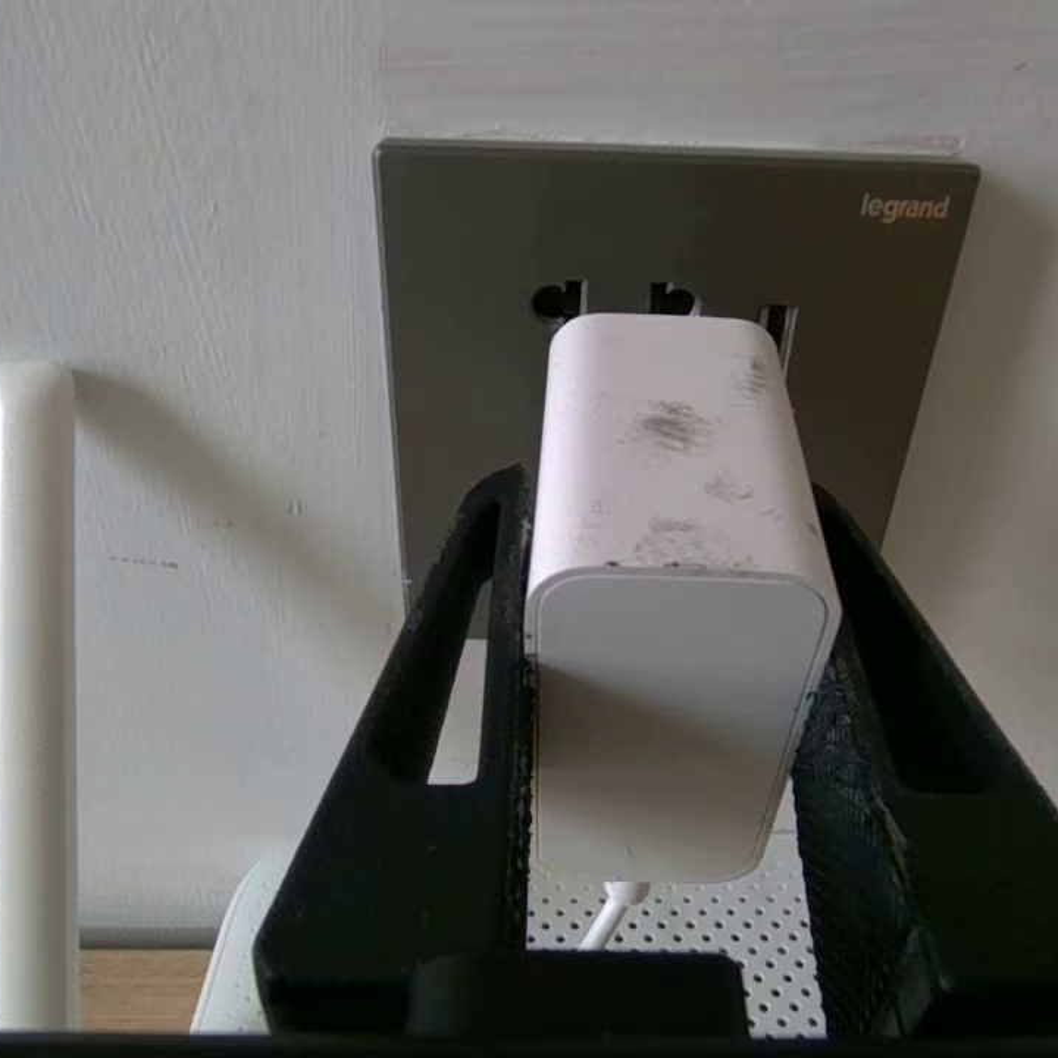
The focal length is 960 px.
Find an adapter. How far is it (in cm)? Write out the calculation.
Location: (675, 589)
Opposite edges: (526, 620), (839, 620)
Size in the image = 839 - 526 = 313 px
True size ~ 3.1 cm
Distance = focal length * true size / size in the image = 960 * 3.1 / 313 = 9.5 cm
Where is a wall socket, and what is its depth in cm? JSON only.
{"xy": [448, 296], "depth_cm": 14.5}
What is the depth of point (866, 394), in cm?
15.7
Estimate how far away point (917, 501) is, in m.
0.178
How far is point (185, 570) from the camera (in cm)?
18.2
